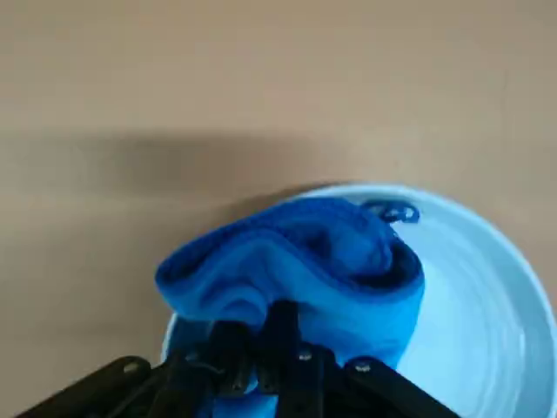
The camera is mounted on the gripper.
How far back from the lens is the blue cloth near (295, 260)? 13.6 centimetres.
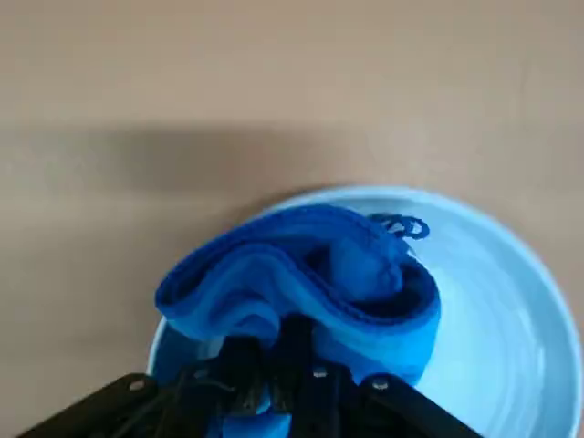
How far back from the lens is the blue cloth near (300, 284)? 13.5 centimetres.
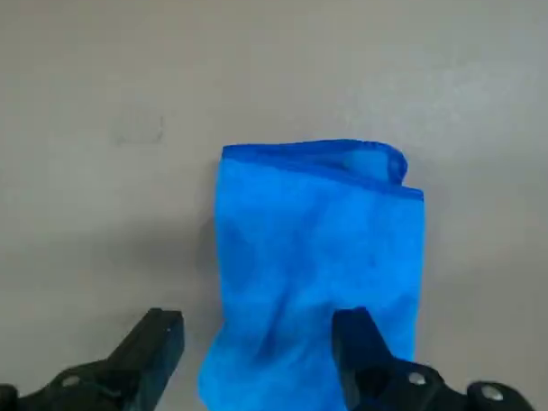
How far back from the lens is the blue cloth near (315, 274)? 16.7 centimetres.
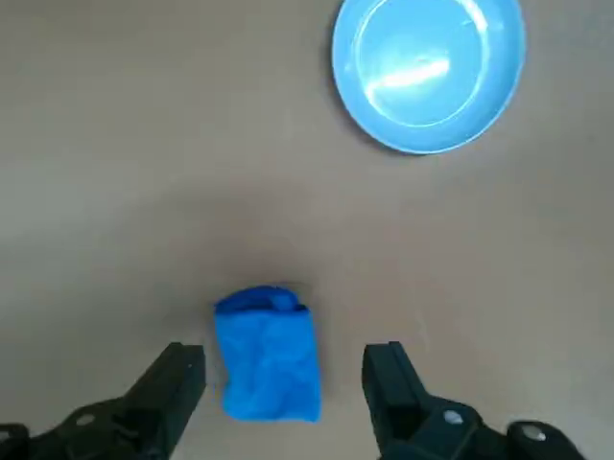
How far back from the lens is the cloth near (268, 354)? 41.0 centimetres.
